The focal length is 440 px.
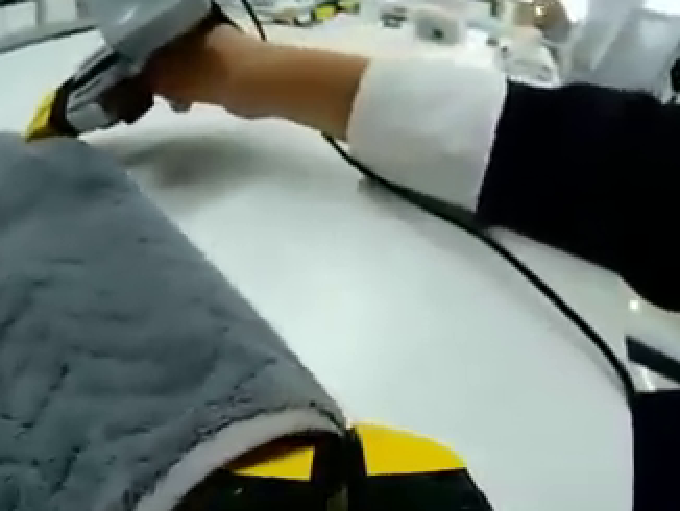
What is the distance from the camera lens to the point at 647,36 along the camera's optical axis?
843mm

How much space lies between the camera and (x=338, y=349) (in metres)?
0.165

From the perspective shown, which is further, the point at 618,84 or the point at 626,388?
the point at 618,84

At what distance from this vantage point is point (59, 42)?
857 mm

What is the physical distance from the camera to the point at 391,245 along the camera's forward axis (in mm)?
227

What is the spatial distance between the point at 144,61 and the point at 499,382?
263 mm

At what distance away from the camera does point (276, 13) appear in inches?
41.28

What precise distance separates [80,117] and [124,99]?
0.119ft

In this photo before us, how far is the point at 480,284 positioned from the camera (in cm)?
20.6

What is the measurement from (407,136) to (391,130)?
0.011 m

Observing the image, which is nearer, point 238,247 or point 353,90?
point 238,247

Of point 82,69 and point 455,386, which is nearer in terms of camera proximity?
point 455,386

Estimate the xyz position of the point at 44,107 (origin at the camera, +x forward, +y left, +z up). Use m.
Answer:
(0.268, 0.223, 0.110)

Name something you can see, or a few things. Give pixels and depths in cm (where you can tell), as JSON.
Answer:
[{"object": "grey plush towel", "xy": [30, 359]}, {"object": "white table", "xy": [384, 276], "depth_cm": 20.5}, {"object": "black cable", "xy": [491, 242]}]

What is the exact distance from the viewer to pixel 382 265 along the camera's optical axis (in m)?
0.212

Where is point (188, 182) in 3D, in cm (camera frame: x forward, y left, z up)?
(26.5, 9.5, 4.5)

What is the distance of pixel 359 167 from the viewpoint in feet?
0.982

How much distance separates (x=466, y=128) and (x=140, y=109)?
0.668ft
